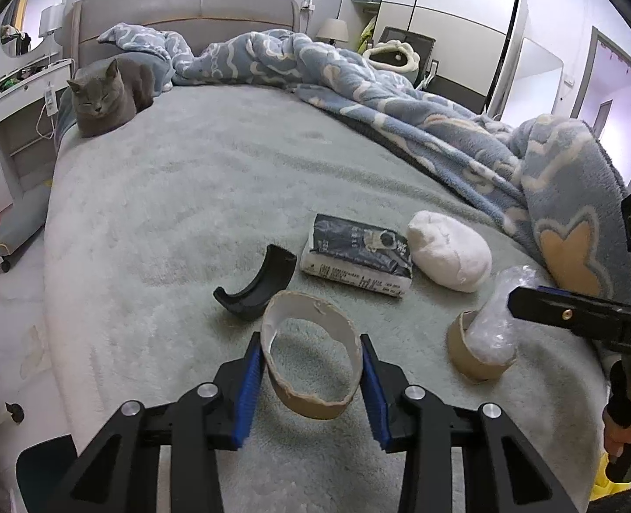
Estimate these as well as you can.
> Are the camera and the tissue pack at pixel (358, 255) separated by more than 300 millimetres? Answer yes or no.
No
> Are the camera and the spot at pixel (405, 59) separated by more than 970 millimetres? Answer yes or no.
Yes
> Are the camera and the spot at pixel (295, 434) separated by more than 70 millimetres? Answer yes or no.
Yes
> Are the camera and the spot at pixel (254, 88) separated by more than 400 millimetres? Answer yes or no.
Yes
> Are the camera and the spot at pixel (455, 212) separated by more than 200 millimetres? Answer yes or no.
Yes
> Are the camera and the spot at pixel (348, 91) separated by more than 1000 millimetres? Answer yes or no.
No
